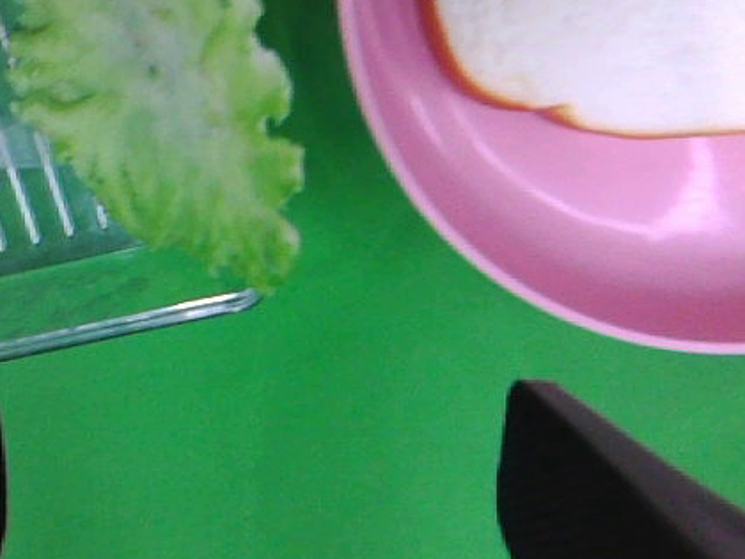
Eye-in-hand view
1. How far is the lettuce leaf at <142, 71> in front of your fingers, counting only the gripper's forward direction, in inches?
5.1 inches
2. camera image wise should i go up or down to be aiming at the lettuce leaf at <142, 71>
up
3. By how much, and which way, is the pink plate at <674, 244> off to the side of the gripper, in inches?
right: 4.9 inches
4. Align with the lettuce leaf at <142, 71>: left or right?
left
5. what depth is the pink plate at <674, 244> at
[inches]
10.0 inches
